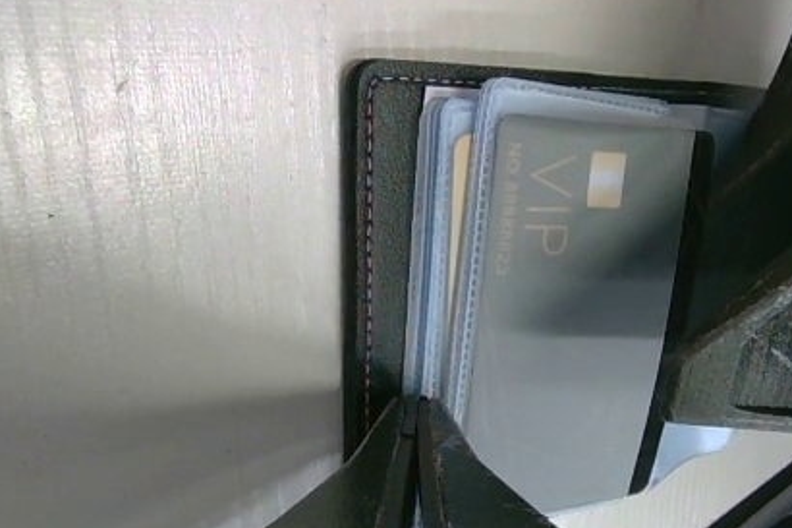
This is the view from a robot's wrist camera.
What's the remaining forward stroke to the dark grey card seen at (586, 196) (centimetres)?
3.2 cm
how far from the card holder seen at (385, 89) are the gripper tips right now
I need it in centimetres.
6.1 cm
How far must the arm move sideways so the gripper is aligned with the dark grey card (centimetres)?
Right by 3.4 cm
